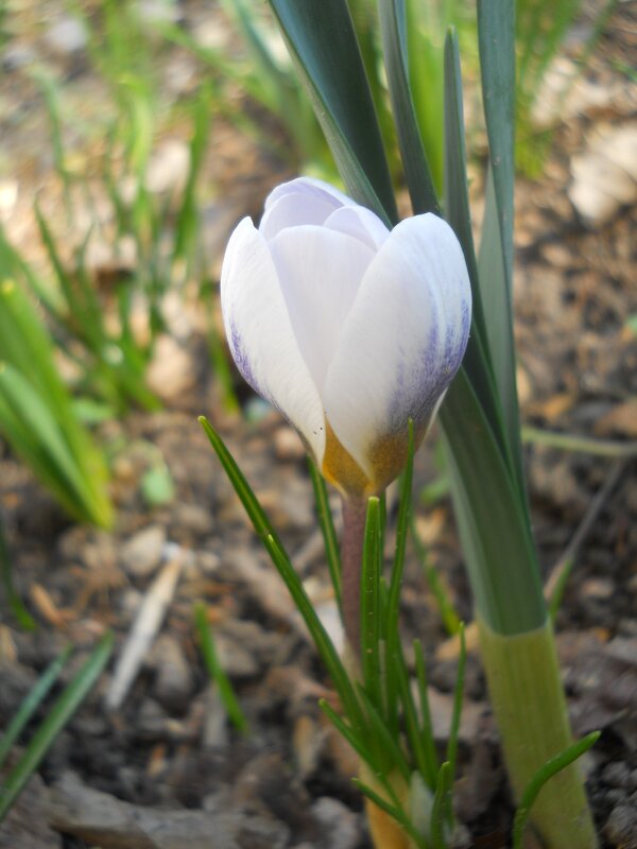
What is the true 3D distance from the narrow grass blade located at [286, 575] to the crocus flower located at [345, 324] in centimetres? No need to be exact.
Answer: It's about 4 centimeters.
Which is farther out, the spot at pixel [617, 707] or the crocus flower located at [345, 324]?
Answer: I think the spot at pixel [617, 707].
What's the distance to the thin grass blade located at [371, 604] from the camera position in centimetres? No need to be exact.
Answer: Close to 20 centimeters.
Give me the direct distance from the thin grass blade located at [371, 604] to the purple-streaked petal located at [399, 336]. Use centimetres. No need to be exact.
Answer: The distance is about 4 centimeters.
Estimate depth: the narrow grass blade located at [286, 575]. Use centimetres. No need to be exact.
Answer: I'd say 20 centimeters.
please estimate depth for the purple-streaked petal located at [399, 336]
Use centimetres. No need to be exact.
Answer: It's 18 centimeters away.
